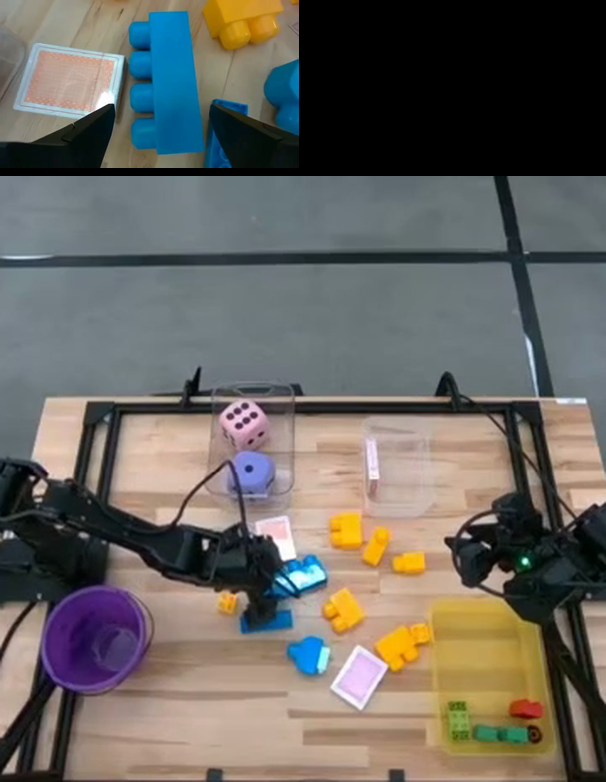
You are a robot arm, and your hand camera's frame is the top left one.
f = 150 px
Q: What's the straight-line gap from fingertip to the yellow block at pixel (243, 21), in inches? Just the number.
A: 4.8
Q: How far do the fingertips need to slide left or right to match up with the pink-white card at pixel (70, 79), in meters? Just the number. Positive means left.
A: 0.084
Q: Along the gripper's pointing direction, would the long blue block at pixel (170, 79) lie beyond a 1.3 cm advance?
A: Yes
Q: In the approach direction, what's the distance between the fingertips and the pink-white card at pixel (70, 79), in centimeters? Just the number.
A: 3.6
